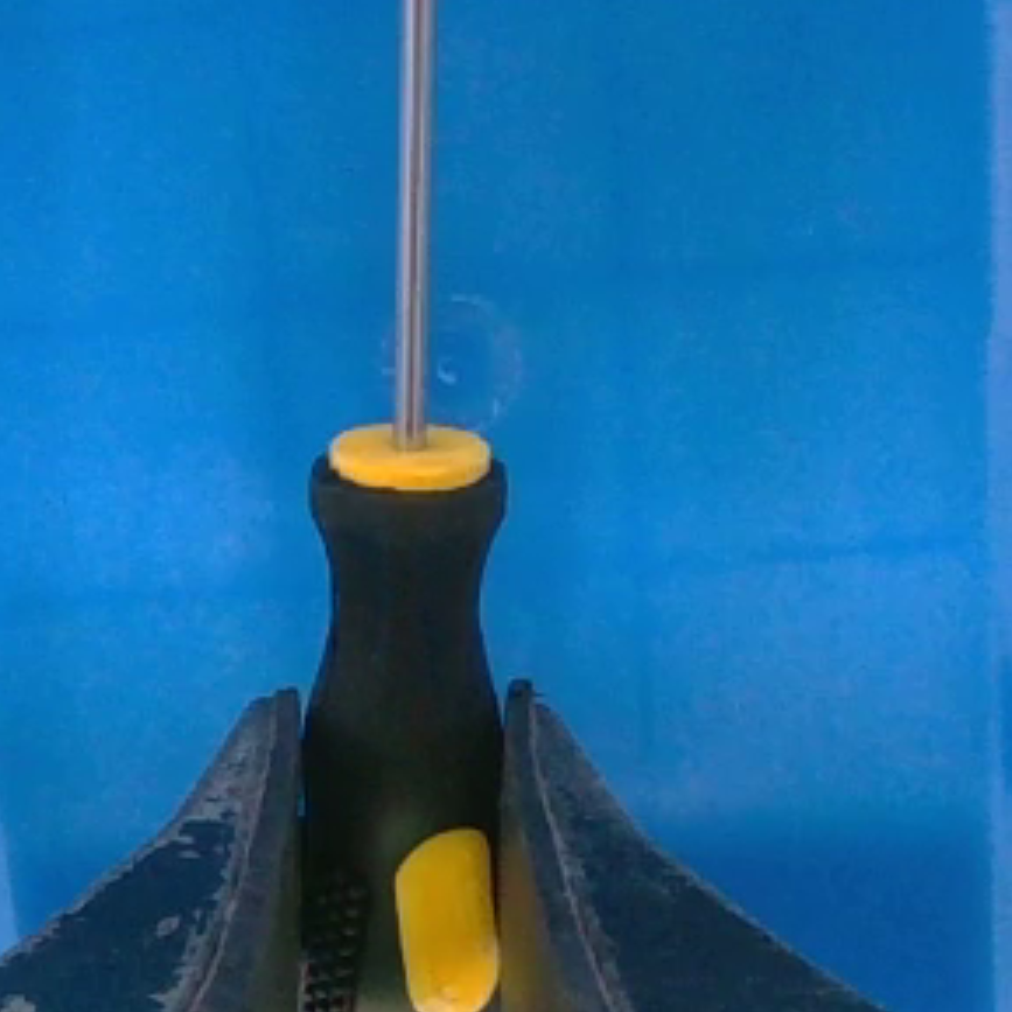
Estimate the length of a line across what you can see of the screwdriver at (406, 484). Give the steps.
Actual size ≈ 1.6 cm
Edge pixels: (313, 483), (502, 486)
Apparent size = √((502 − 313)² + (486 − 483)²) = 189 px
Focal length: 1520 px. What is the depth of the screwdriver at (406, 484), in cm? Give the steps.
Distance from the camera = focal length × actual size / apparent size = 1520 × 1.6 / 189 = 12.9 cm
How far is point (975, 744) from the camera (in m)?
0.18
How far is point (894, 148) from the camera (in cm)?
17.2
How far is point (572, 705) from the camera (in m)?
0.19
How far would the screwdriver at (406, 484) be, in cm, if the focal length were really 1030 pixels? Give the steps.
Distance from the camera = focal length × actual size / apparent size = 1030 × 1.6 / 189 = 8.7 cm
